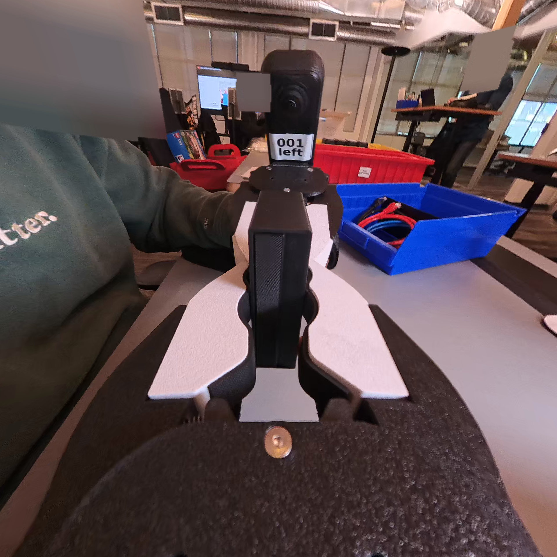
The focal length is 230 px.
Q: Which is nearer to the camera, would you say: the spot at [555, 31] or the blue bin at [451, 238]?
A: The blue bin at [451, 238]
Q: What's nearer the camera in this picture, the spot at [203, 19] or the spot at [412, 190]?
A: The spot at [412, 190]
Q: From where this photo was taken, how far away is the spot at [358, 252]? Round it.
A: 18 inches
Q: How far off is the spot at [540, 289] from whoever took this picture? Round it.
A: 16 inches
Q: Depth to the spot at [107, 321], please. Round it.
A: 10 inches
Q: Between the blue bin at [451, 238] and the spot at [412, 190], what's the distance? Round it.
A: 9 inches
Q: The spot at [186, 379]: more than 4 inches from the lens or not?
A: No
